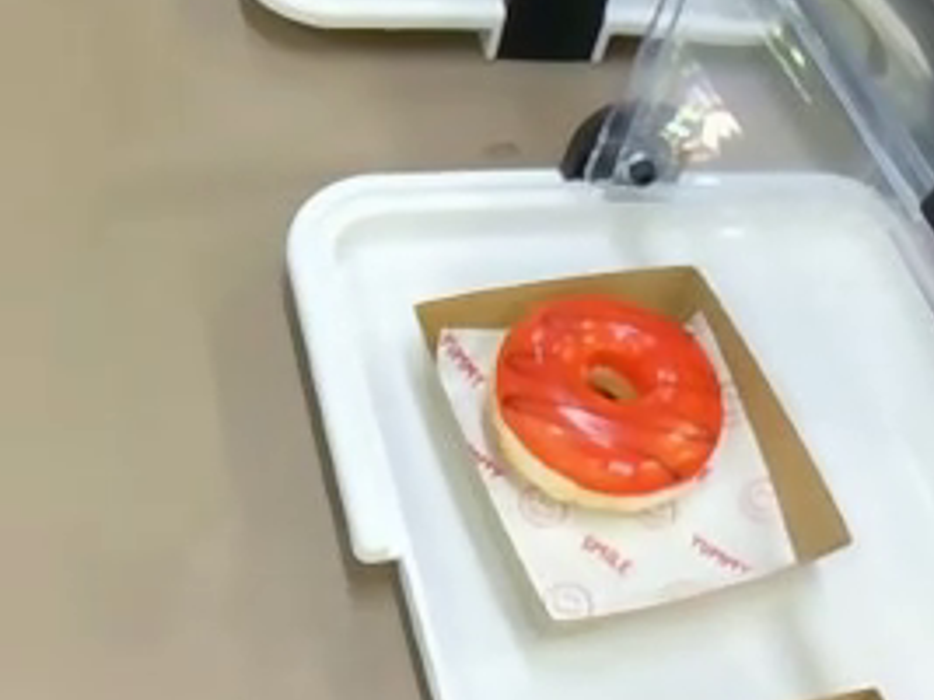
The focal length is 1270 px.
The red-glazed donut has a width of 9 cm.
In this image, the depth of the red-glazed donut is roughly 49 cm.
